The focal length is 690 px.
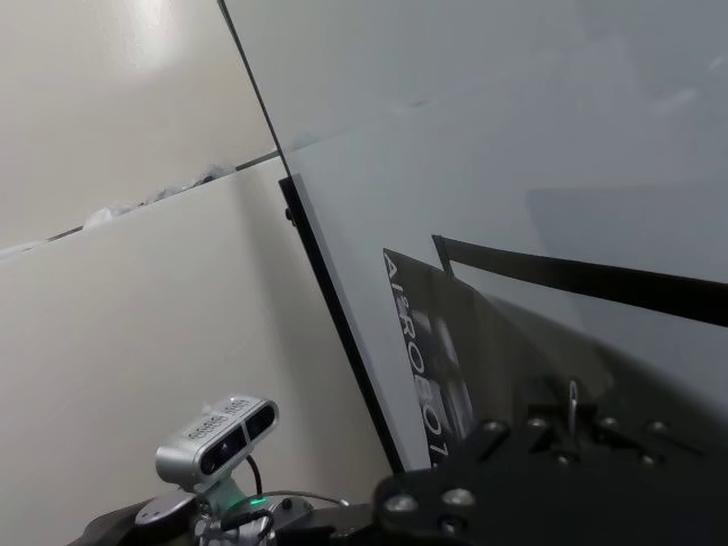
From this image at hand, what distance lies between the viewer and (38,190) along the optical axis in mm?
1197

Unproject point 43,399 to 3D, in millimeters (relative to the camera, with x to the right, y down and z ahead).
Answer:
(-520, 185, 1094)

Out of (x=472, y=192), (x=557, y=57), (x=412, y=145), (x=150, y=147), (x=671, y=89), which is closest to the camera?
(x=671, y=89)

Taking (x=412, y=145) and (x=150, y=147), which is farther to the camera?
(x=150, y=147)

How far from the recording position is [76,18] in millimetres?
1183

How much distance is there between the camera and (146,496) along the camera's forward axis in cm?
113.6

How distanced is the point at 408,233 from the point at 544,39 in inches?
10.46

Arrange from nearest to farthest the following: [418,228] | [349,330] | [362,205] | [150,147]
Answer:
[418,228], [362,205], [349,330], [150,147]

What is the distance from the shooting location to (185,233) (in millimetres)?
1093

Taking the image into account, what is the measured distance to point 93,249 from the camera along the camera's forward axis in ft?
3.537

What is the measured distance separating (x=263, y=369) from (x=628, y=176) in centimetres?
95.4

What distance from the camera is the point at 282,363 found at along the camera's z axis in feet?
3.734

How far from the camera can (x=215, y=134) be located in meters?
1.234

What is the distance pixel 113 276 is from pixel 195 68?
401 millimetres

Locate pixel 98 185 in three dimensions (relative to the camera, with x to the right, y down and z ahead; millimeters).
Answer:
(-481, -168, 1212)

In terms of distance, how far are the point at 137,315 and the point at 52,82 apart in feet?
1.441

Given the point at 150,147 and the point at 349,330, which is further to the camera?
the point at 150,147

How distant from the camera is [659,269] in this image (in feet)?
0.793

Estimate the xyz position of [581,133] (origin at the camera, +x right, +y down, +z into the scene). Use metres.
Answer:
(0.076, -0.054, 0.253)

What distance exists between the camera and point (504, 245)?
0.356 m

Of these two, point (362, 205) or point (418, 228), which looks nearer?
point (418, 228)

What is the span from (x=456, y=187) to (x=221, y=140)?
930mm

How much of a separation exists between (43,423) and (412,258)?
2.718ft
